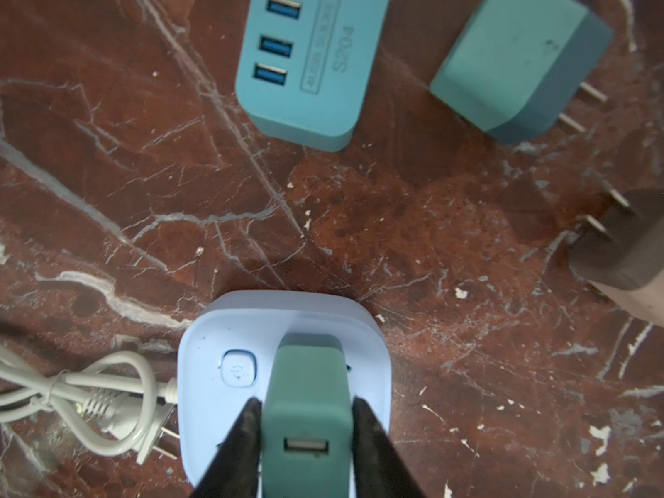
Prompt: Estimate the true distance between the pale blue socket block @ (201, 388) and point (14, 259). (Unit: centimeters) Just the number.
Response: 13.2

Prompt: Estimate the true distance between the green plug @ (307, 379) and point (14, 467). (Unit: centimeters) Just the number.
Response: 22.8

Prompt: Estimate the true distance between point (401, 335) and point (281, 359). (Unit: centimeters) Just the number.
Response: 8.0

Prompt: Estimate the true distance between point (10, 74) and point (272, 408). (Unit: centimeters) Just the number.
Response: 19.9

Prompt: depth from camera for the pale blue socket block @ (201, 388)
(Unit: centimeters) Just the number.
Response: 12.3

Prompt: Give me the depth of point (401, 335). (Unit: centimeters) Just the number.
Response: 15.6

